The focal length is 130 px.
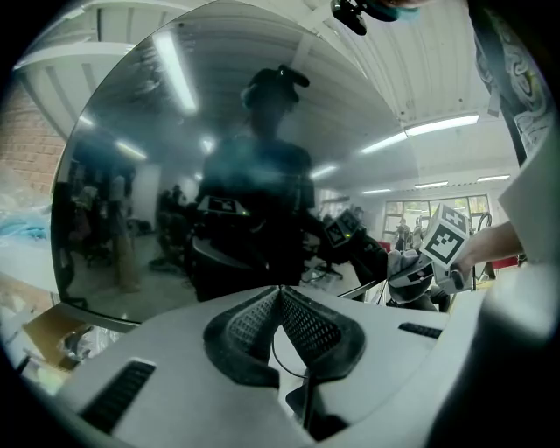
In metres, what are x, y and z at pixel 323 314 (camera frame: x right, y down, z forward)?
(0.025, 0.053, 0.065)

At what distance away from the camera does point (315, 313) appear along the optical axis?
6.8 centimetres

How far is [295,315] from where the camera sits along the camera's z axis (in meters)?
0.09

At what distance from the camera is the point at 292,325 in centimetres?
8.7

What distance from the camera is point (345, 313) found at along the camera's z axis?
0.06 metres

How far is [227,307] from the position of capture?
71mm

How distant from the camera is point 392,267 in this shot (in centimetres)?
25.2

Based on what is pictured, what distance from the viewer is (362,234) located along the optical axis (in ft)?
1.15

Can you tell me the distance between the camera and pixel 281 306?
0.10 meters

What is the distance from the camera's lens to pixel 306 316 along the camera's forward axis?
7.4 cm

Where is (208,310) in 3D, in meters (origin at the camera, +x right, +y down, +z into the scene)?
(-0.042, 0.053, 0.065)

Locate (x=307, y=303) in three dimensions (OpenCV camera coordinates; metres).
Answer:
(0.018, 0.054, 0.078)
